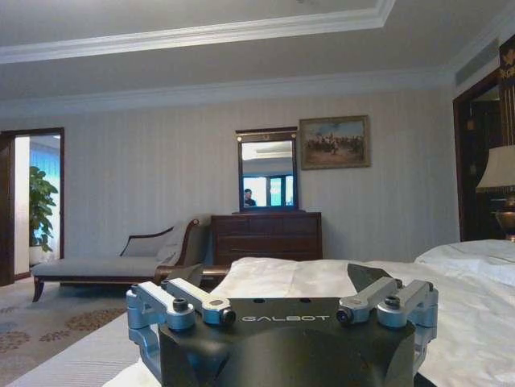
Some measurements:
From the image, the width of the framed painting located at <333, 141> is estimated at 30.5 in.
